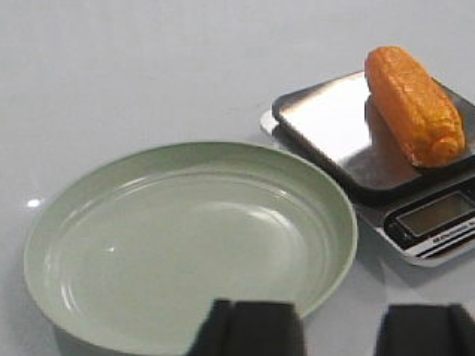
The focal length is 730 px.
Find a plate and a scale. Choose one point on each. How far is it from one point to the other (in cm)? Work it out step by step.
Plate: pixel (169, 229), depth: about 47.7 cm
Scale: pixel (438, 213), depth: about 47.2 cm
Gap across the image: about 17.5 cm
Depth gap = 47.7 - 47.2 = 0.5 cm
Straight-line distance = sqrt(gap across the image^2 + depth gap^2) = sqrt(17.5^2 + 0.5^2) = 17.5 cm
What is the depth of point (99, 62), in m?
0.681
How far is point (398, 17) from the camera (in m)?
0.779
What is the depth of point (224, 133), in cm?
58.6
